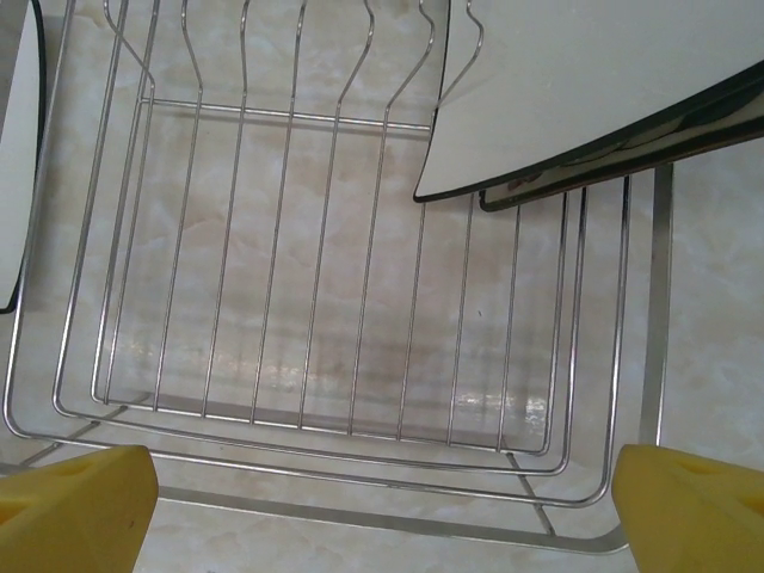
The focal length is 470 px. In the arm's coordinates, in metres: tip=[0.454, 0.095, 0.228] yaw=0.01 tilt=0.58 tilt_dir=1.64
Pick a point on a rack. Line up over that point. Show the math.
Rack: at (266, 305)
Where the gripper would land: (396, 387)
Gap right in the picture ≈ -0.085 m
Gap up in the picture ≈ 0.054 m
Picture right, in the arm's axes = (cos(yaw), sin(yaw)) = (cos(0.01), sin(0.01)) = (1.000, 0.010)
Picture up, in the arm's axes = (-sin(yaw), cos(yaw)) = (-0.010, 1.000)
Move = gap right × picture right + gap up × picture up = -0.085 × (1.000, 0.010) + 0.054 × (-0.010, 1.000) = (-0.086, 0.053) m
Goal = tip + move = (0.454, 0.095) + (-0.086, 0.053) = (0.368, 0.148) m
Distance to move = √((-0.086)² + 0.053²) = 0.101 m
Already lined up (within 0.02 m)? 0.101 ≥ 0.02, so no
